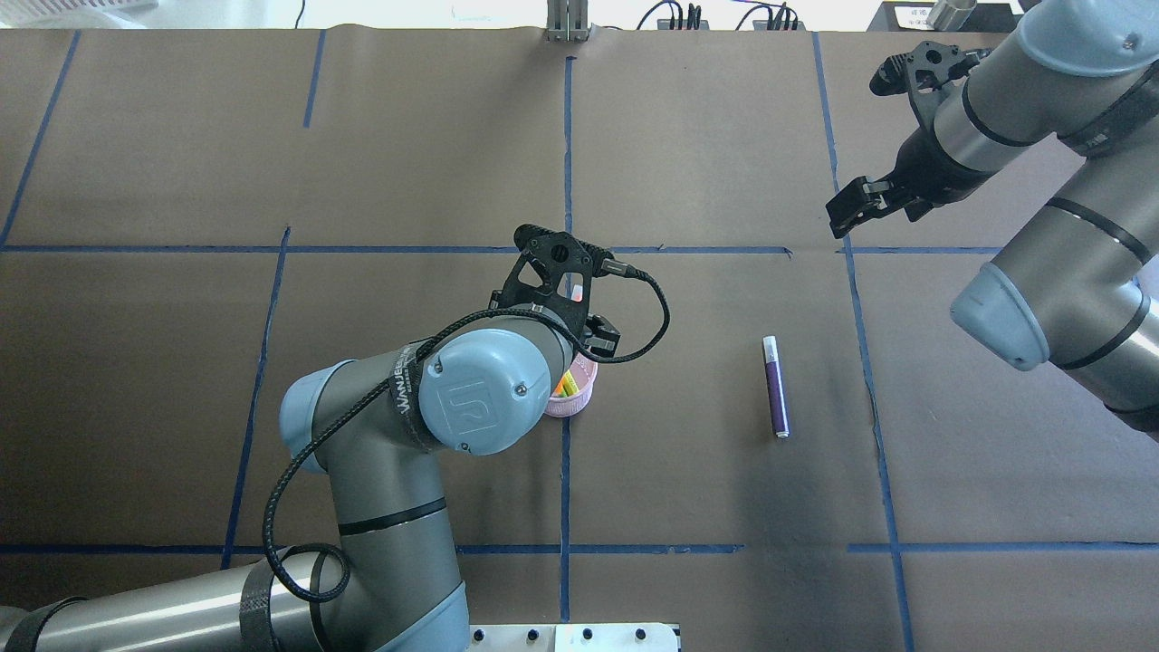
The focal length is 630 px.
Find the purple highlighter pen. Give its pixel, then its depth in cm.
(771, 352), 83.7 cm
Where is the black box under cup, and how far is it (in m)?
(893, 17), 1.099 m
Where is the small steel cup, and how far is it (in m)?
(944, 14), 1.077 m
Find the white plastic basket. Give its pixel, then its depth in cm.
(26, 14), 114.0 cm
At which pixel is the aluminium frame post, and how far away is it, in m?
(567, 20), 0.992 m
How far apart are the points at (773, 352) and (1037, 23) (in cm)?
48.0
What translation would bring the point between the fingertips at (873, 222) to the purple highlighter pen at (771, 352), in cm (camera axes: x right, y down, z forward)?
-7.4, 15.1, 13.1
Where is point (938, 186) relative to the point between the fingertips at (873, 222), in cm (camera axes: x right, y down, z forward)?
-0.9, -0.8, -14.5
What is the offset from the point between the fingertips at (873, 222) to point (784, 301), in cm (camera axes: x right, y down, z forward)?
-4.5, 8.1, 16.9
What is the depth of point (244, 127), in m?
0.971
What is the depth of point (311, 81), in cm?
99.2
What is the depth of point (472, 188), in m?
0.929
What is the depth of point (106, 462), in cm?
78.9
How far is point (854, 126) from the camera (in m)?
0.978
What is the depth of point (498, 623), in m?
0.717
